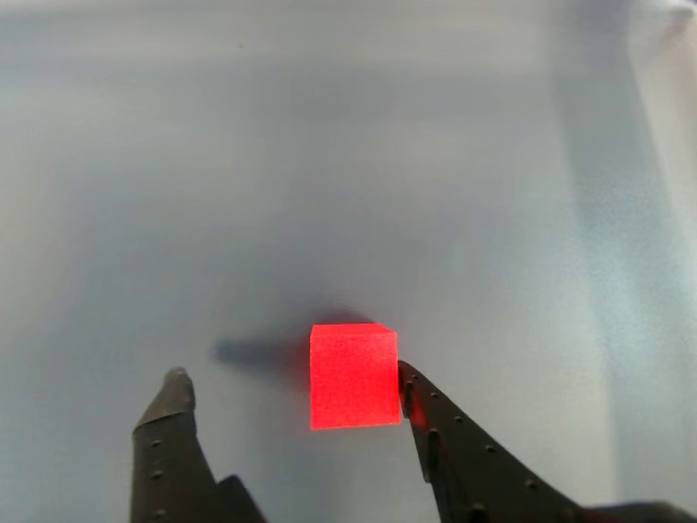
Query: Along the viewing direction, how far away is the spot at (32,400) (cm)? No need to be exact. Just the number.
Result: 12
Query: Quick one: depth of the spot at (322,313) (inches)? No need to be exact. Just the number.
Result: 5
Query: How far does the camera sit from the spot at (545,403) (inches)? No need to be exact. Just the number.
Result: 5
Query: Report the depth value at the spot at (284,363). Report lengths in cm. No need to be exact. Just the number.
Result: 13
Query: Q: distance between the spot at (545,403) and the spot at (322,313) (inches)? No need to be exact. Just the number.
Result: 5
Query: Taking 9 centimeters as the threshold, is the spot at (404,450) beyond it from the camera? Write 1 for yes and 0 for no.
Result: 1
